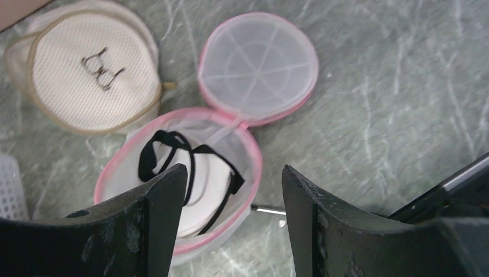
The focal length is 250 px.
The bra seen at (204, 173) lies to the gripper's left.
Centering the tool tip on the round laundry bag seen at (254, 167) calls for a sideways translation of 1.7 centimeters to the right.
The forward distance from the fingertips along the gripper's pointing direction to the bra seen at (204, 173) is 5.3 centimeters.
Depth-wise, along the approach, the round laundry bag seen at (254, 167) lies in front of the fingers by 7.3 centimeters.
